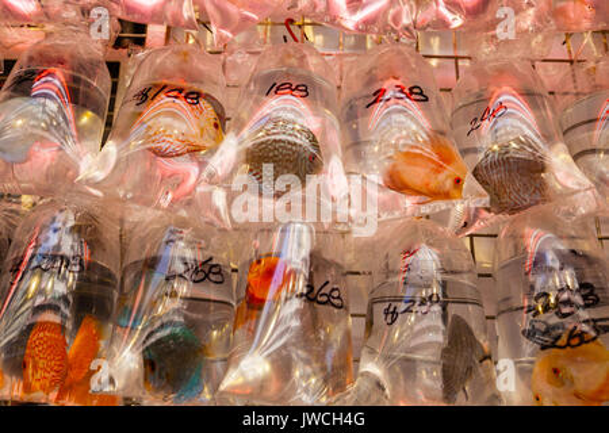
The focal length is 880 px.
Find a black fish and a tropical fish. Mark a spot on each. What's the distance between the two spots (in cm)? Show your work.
Black fish: at (513, 176), depth ≈ 109.9 cm
Tropical fish: at (177, 123), depth ≈ 110.7 cm
Difference in the image plane ≈ 42.6 cm
Depth difference = 110.7 − 109.9 = 0.8 cm
Straight-line distance = √(difference in the image plane² + depth difference²) = √(42.6² + 0.8²) = 42.6 cm
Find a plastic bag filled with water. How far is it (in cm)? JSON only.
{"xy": [172, 313], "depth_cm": 105.7}
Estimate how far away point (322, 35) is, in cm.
145.1
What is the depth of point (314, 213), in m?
1.051
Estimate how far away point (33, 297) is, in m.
1.054
